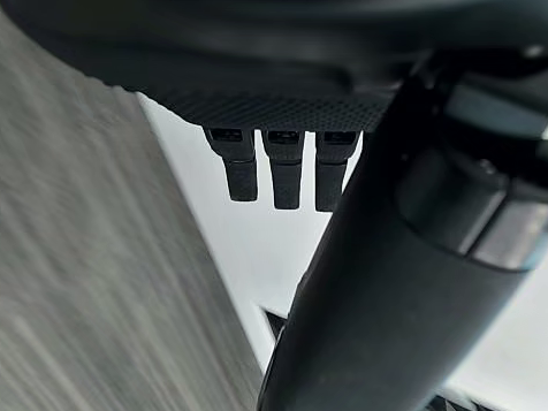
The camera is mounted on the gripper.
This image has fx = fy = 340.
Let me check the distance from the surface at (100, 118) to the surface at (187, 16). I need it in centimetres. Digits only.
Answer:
69.4
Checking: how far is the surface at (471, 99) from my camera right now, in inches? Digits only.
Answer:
1.8
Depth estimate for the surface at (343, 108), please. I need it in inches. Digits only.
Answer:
3.0
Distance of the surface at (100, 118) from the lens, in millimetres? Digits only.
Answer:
665
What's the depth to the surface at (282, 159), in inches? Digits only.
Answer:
5.3
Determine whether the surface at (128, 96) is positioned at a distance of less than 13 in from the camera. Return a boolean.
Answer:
False
